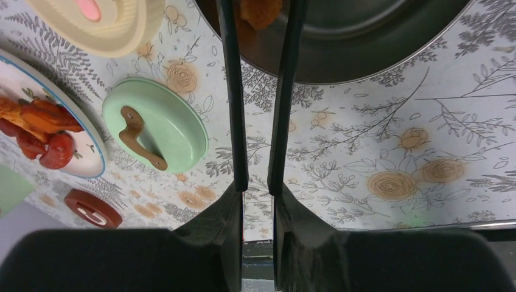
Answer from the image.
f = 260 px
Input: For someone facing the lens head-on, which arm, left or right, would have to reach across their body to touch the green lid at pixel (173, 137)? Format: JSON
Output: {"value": "left"}
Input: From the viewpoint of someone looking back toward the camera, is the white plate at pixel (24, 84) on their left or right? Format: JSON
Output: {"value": "right"}
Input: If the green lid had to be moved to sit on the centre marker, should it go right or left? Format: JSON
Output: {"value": "right"}
